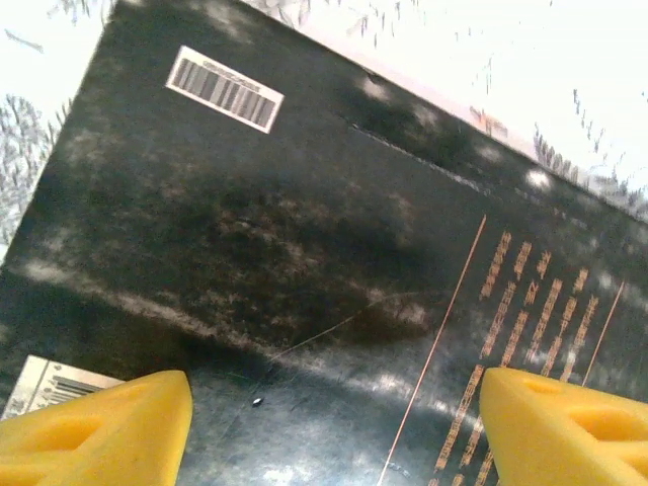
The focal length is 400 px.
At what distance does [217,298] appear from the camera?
0.344 feet

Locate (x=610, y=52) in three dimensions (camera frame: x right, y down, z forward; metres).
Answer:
(0.099, -0.067, 0.137)

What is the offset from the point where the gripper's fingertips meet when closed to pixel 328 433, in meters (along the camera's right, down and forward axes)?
(-0.001, 0.021, 0.021)

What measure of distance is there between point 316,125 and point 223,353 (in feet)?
0.22

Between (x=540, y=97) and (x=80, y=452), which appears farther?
(x=540, y=97)

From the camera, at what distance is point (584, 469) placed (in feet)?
0.19

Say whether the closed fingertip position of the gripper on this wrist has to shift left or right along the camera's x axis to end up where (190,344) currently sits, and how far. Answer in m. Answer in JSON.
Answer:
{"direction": "left", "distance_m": 0.038}

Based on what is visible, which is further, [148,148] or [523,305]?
[523,305]

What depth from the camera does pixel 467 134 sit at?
0.12m

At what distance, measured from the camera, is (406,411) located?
0.12 metres

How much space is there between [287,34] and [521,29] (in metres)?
0.08

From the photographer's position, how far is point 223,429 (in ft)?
0.35

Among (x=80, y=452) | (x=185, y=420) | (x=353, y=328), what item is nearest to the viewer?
(x=80, y=452)

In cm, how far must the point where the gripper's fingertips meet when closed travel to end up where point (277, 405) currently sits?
2.5

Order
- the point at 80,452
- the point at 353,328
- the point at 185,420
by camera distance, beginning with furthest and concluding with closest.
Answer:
the point at 353,328 > the point at 185,420 > the point at 80,452

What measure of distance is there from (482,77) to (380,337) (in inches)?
3.48

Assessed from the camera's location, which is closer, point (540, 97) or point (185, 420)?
point (185, 420)

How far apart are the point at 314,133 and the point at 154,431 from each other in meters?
0.08

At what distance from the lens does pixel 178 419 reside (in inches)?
3.49

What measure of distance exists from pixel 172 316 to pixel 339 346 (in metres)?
0.05

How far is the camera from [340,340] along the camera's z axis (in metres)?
0.11

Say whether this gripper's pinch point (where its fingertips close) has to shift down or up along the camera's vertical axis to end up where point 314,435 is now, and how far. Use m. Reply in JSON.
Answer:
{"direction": "down", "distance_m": 0.021}

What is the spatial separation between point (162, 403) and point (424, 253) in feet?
0.26

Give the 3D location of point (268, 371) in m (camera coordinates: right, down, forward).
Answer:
(-0.016, 0.035, 0.109)

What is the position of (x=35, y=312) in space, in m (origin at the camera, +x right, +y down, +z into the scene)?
(-0.071, 0.017, 0.096)

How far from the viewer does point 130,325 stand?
100 mm

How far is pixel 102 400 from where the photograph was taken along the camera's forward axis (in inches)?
2.99
